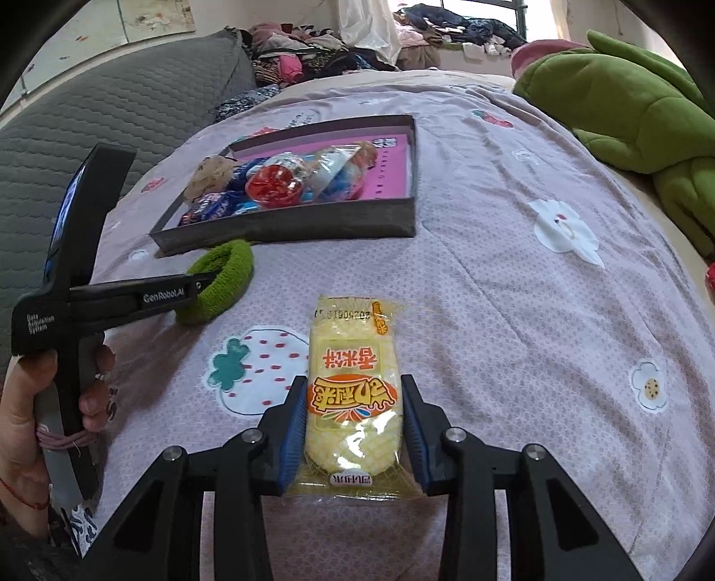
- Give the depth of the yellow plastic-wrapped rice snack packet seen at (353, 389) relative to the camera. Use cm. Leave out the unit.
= 10.4
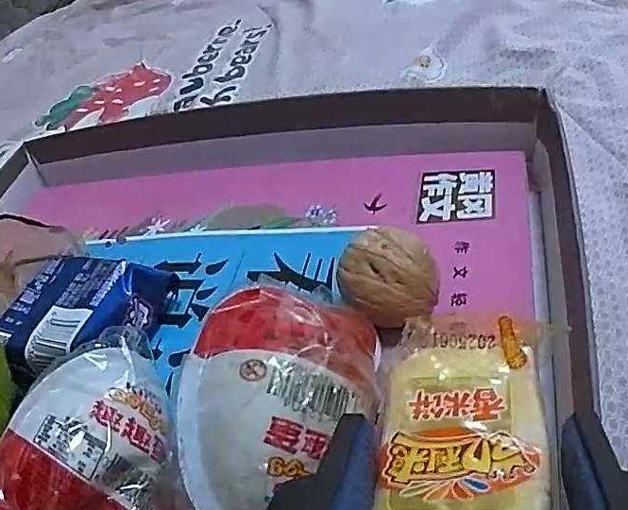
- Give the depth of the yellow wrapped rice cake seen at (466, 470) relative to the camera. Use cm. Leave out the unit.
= 10.1
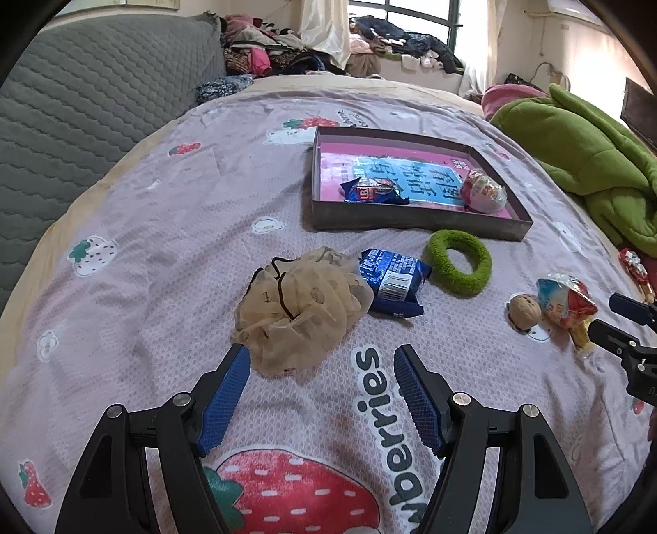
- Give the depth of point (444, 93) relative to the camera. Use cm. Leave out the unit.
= 105.5
